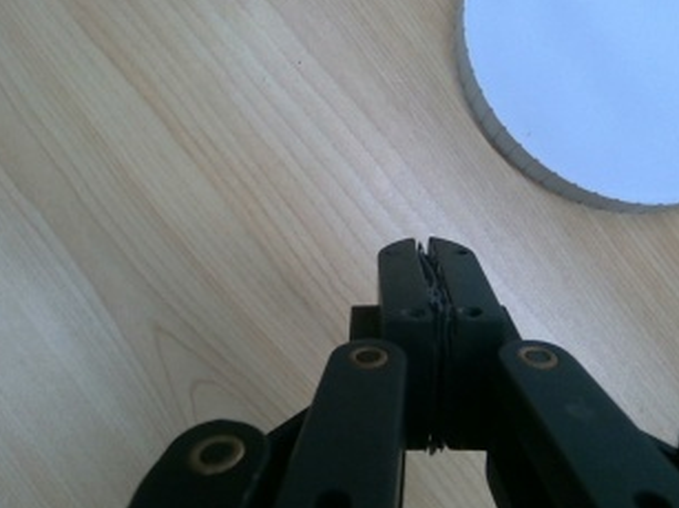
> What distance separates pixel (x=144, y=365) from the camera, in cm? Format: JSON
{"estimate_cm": 21.3}
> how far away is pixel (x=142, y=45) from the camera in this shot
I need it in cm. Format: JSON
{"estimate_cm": 22.9}
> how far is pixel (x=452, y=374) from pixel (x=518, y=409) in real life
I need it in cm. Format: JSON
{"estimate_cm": 1.9}
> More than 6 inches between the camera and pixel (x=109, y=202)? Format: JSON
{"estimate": true}
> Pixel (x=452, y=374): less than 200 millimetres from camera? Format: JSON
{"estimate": true}
